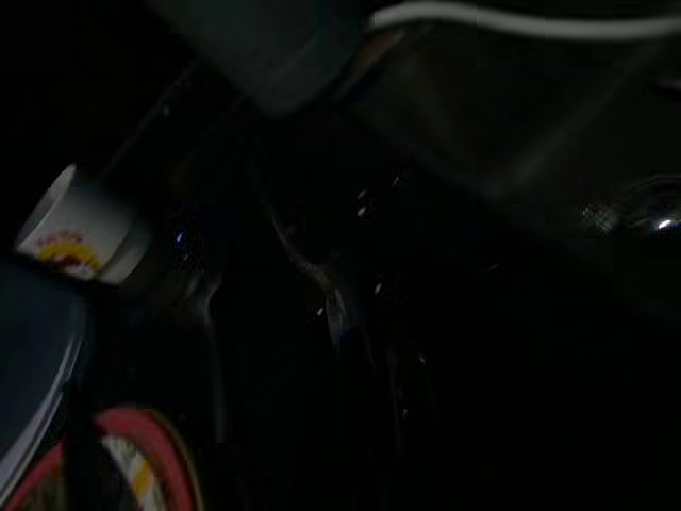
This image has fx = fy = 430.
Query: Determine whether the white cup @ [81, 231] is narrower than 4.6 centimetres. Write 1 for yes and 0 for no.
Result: 0
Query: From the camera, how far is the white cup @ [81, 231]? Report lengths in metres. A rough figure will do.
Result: 0.34
